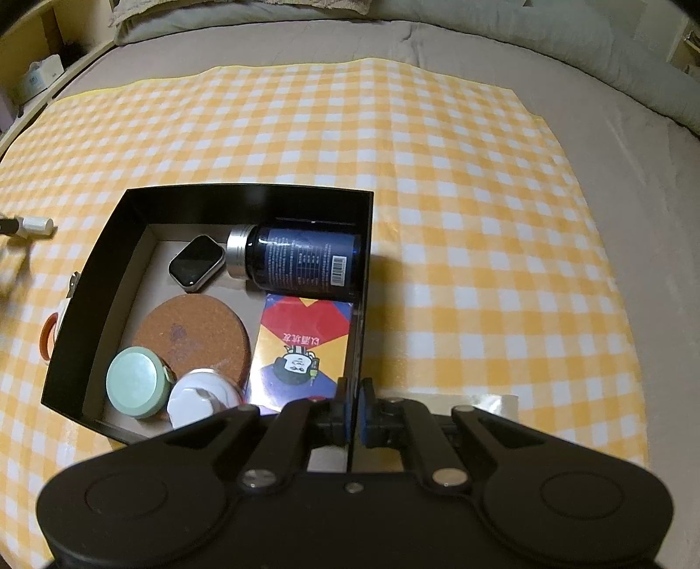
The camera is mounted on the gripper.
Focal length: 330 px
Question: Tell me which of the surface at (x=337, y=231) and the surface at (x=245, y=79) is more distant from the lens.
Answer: surface at (x=245, y=79)

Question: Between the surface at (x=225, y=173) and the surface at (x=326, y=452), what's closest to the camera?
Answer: surface at (x=326, y=452)

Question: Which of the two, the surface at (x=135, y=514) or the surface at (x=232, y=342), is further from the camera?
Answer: surface at (x=232, y=342)

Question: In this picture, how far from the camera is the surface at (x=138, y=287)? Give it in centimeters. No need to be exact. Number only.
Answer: 21

